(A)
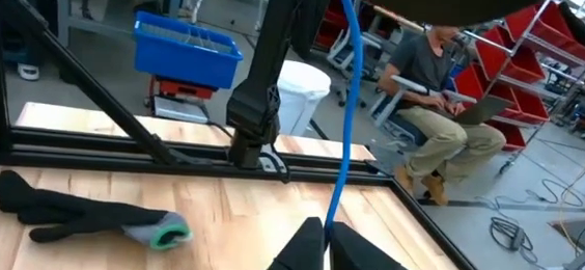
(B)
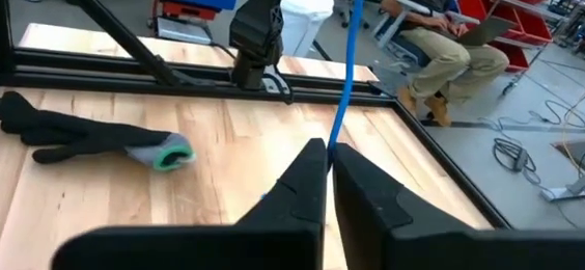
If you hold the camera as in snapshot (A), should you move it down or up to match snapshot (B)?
Down.
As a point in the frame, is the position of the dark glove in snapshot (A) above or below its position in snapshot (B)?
Below.
